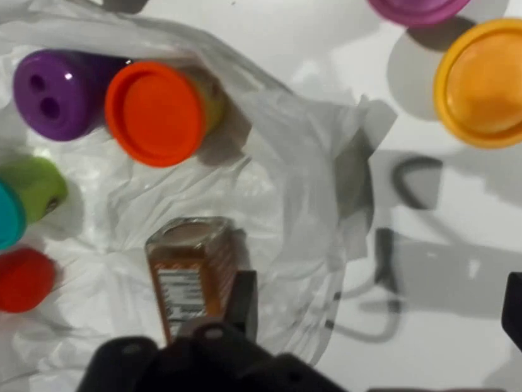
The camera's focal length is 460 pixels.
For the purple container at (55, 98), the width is forty-six millimetres.
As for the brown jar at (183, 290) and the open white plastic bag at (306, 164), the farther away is the brown jar.
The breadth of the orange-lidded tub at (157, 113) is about fifty-three millimetres.
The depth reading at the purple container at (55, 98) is two hundred thirty-four millimetres.
